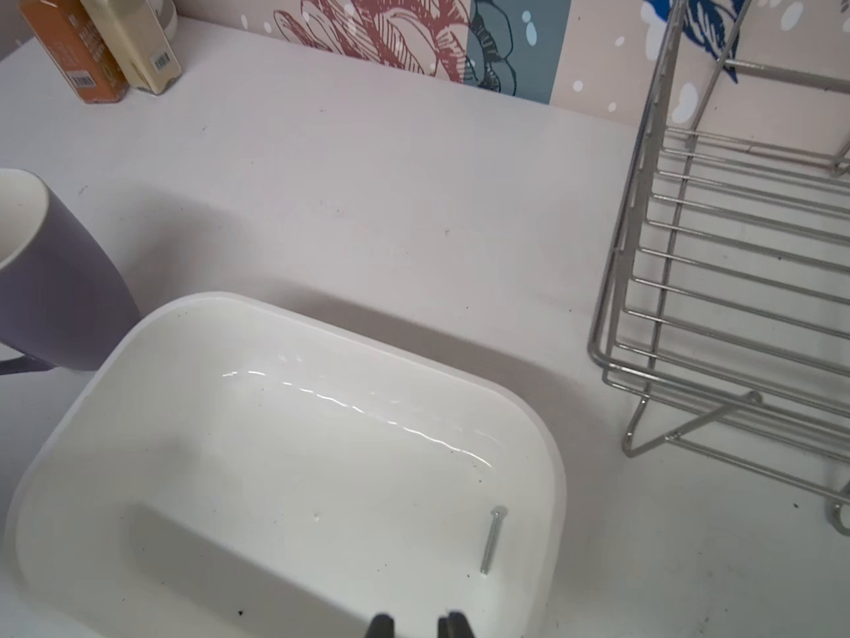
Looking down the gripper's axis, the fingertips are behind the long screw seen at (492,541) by 12.3 cm.
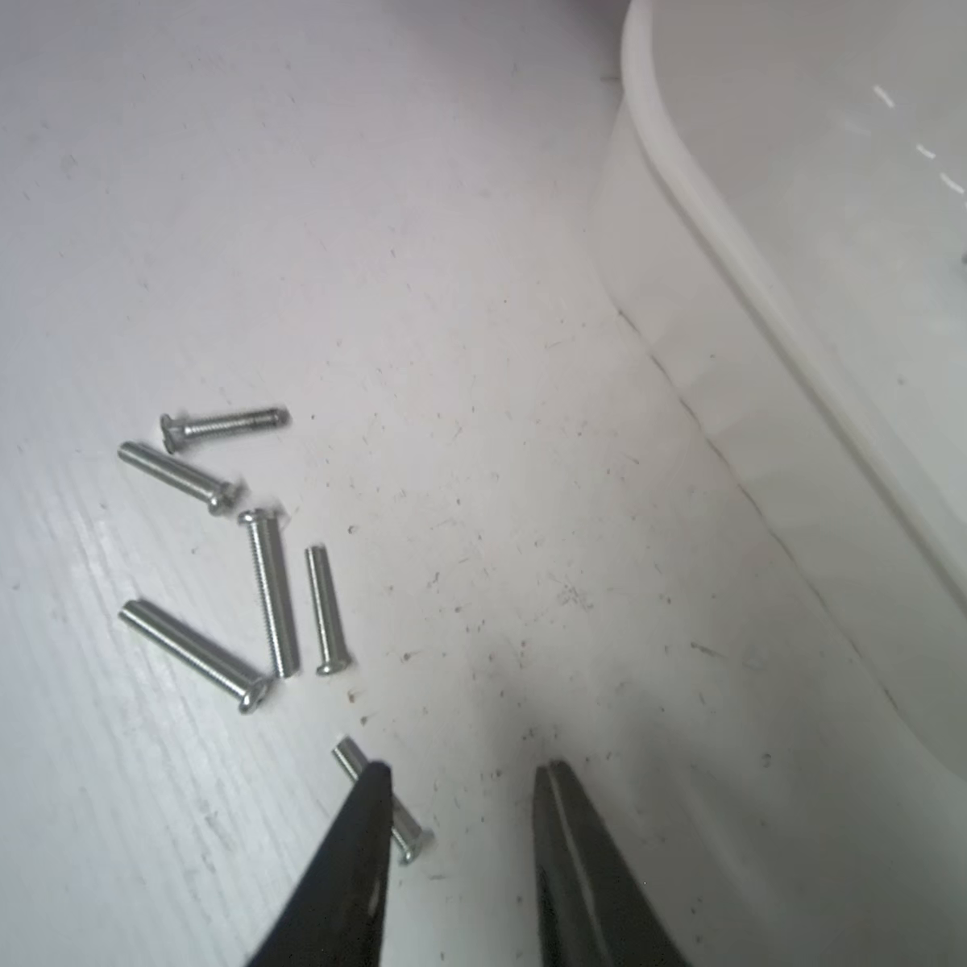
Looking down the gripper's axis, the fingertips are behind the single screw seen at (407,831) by 2.6 cm.
